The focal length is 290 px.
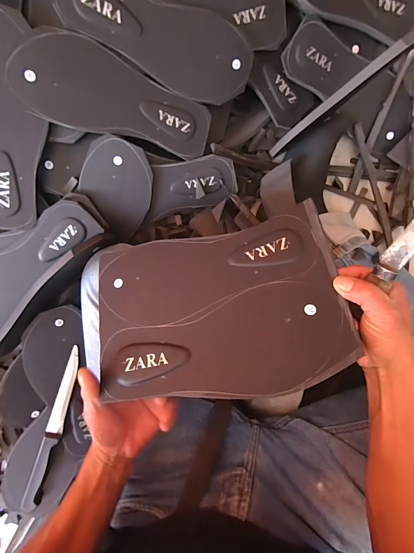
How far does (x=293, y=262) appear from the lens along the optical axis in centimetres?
29.5

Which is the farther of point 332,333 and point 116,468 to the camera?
point 116,468

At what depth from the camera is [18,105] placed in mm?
350

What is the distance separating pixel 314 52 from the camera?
425 millimetres

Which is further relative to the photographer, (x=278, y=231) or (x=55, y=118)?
(x=55, y=118)

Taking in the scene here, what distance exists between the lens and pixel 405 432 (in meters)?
0.28

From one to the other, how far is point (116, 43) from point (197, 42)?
10.5cm

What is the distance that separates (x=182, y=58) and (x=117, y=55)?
0.276 feet

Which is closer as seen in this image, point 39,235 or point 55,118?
point 55,118

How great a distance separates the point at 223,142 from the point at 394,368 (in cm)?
39.1

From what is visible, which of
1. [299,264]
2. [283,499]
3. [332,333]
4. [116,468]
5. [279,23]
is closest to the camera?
[332,333]

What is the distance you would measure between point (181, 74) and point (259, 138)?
15.7cm

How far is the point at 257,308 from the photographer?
0.941 ft

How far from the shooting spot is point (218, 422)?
0.38m

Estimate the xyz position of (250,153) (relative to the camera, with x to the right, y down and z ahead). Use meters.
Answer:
(0.075, -0.213, 0.492)

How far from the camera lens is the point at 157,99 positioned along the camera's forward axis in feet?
1.29

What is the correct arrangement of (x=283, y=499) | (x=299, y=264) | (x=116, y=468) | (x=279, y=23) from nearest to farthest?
1. (x=299, y=264)
2. (x=116, y=468)
3. (x=283, y=499)
4. (x=279, y=23)

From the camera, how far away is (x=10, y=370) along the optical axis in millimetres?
438

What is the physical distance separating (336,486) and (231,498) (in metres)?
0.14

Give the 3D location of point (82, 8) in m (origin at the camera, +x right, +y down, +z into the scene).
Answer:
(-0.146, -0.313, 0.335)

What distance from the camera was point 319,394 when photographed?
43.6cm

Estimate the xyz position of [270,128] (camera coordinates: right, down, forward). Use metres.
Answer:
(0.107, -0.247, 0.476)

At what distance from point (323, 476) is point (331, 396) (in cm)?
10.9
